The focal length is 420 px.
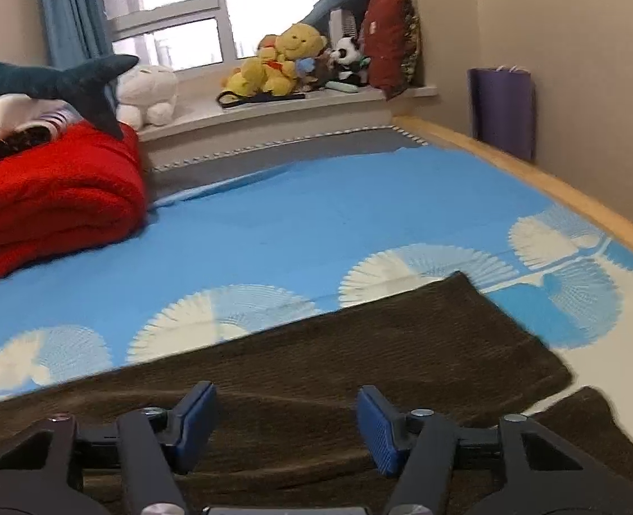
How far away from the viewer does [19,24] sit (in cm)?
120.1

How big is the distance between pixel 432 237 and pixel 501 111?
733mm

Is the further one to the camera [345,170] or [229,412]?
[345,170]

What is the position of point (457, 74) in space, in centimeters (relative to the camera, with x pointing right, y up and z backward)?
(51.5, 66.8, -136.8)

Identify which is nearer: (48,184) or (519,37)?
(48,184)

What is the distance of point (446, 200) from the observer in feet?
2.715

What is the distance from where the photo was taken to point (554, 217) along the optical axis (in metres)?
0.700

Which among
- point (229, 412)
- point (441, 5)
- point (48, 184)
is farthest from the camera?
point (441, 5)

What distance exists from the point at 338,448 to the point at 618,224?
2.003ft

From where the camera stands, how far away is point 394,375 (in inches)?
16.87

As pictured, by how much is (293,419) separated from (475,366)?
0.204 meters

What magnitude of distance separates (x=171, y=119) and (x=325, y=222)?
837 mm

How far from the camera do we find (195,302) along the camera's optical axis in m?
0.616

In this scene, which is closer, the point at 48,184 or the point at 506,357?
the point at 506,357

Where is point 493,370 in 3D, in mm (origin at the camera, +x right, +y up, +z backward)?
(193, -118, -416)

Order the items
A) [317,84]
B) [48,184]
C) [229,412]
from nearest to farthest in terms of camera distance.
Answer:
[229,412]
[48,184]
[317,84]

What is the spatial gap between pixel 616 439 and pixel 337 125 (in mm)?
1263

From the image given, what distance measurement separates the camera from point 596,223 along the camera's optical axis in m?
0.622

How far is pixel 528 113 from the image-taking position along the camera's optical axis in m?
1.173

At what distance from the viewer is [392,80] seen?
1.342m

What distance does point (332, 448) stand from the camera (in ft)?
1.165

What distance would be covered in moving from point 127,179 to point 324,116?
0.750 m

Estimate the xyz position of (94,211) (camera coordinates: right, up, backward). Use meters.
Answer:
(-0.460, 0.104, -0.788)
